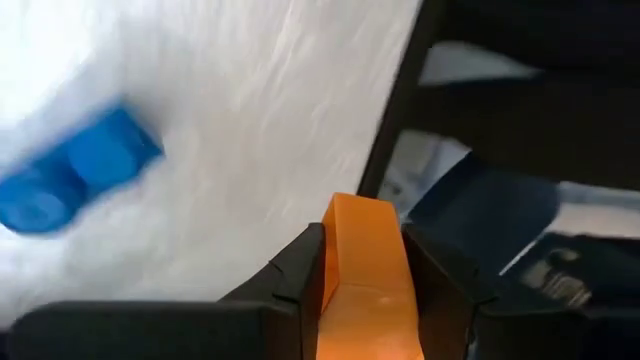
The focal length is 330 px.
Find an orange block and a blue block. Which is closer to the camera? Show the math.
Orange block: at (370, 315), depth ≈ 8.4 cm
Blue block: at (98, 159), depth ≈ 13.3 cm
Comparison: 8.4 < 13.3
Closer: orange block
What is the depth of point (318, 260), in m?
0.08
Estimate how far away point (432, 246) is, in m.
0.08
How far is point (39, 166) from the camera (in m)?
0.13
